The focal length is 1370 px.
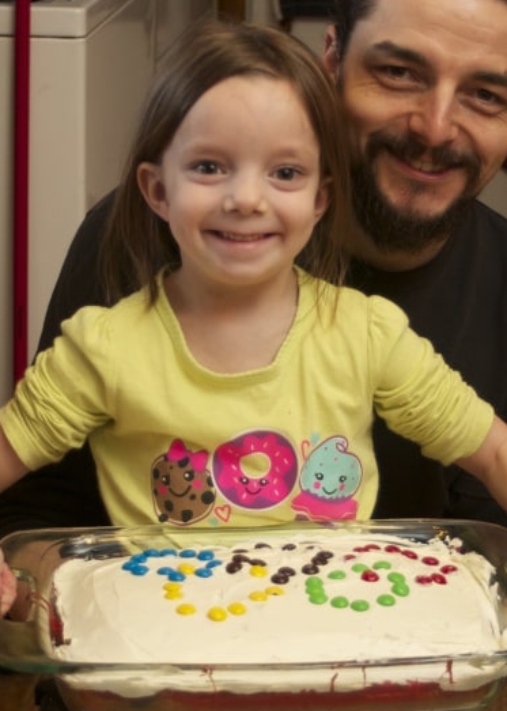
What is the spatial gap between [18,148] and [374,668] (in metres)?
1.39

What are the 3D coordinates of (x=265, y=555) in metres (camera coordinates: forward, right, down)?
(1.10, 0.01, 0.16)

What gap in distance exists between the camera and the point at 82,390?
3.82ft

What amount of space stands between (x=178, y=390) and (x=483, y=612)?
317 mm

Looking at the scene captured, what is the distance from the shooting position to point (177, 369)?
118cm

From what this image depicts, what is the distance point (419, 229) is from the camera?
1451 millimetres

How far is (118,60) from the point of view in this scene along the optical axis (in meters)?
2.38

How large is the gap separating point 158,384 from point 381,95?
454 millimetres

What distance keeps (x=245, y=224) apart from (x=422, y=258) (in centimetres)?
43

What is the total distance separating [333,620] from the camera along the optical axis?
1.01m

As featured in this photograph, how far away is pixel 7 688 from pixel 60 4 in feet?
3.77

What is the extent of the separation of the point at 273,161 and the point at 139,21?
158cm

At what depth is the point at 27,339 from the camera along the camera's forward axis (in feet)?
7.46

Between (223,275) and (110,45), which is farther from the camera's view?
(110,45)

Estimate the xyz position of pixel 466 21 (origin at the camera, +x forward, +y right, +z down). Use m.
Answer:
(1.39, 0.22, -0.34)

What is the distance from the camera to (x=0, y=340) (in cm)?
228

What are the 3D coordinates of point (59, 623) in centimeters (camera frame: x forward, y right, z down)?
(102, -14, 20)

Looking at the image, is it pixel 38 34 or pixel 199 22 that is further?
pixel 38 34

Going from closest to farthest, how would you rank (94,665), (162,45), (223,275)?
(94,665) → (223,275) → (162,45)

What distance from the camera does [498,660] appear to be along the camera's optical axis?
95 centimetres

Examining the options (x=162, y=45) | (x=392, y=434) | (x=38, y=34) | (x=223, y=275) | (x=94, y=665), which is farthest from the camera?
(x=162, y=45)

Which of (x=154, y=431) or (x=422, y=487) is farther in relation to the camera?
(x=422, y=487)

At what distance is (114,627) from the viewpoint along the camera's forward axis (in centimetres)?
100
